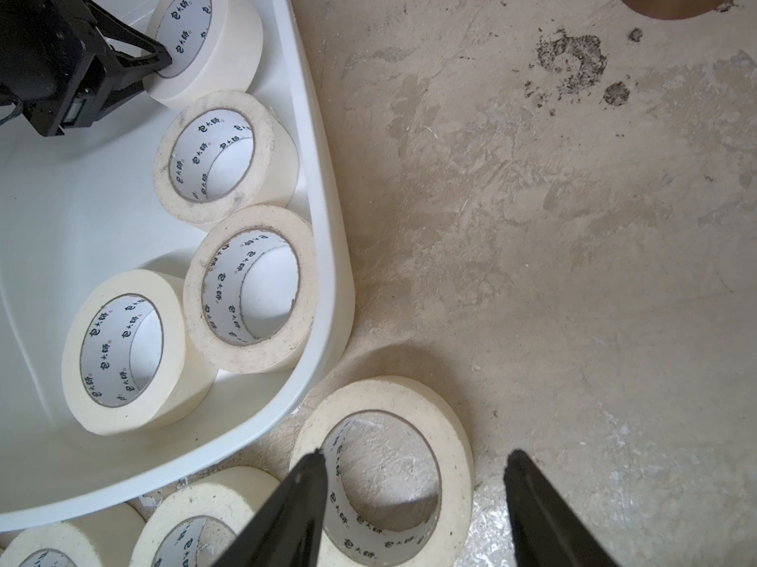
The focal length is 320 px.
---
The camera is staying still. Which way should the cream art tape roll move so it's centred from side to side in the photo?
right
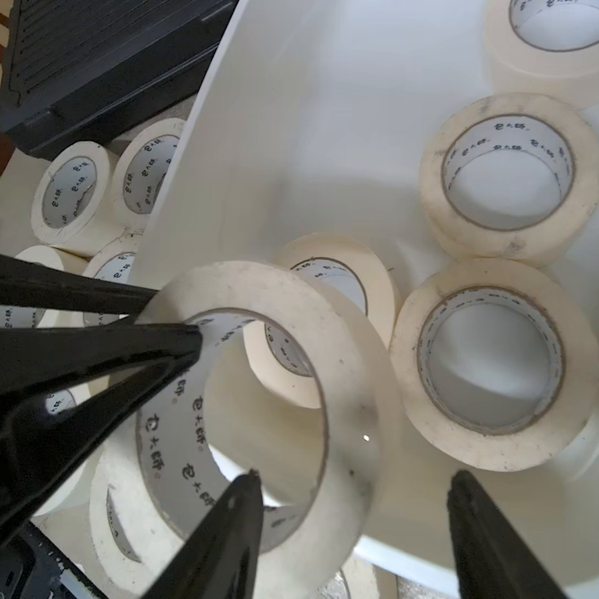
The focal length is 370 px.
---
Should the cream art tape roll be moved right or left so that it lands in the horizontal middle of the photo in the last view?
left
